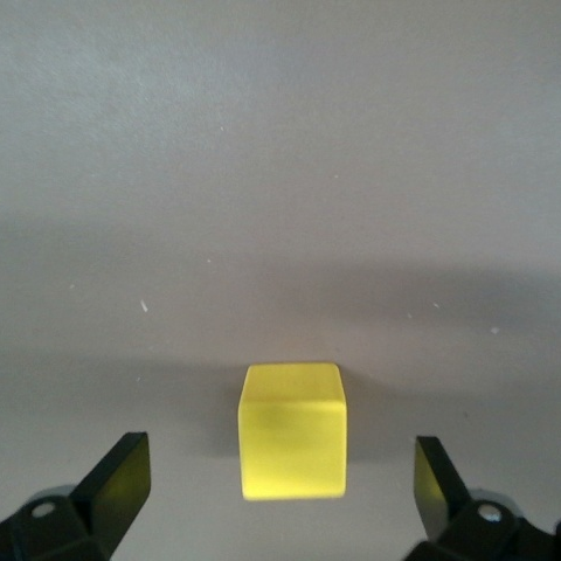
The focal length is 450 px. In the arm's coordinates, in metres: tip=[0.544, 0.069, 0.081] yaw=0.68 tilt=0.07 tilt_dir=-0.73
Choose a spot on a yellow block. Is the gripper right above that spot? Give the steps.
Yellow block: at (293, 406)
Where the gripper would land: (291, 384)
Offset right in the image ≈ 0.001 m
Offset up in the image ≈ -0.005 m
Image right, in the arm's axes = (cos(yaw), sin(yaw)) = (cos(0.68), sin(0.68)) = (0.778, 0.629)
Image up, in the arm's axes = (-sin(yaw), cos(yaw)) = (-0.629, 0.778)
Move = offset right · image right + offset up · image up = 0.001 · (0.778, 0.629) + (-0.005) · (-0.629, 0.778) = (0.004, -0.003) m
Target = tip + move = (0.544, 0.069) + (0.004, -0.003) = (0.548, 0.066) m
Length of the move = √(0.004² + (-0.003)²) = 0.005 m
Lined up (within 0.02 m)? 0.005 < 0.02, so yes
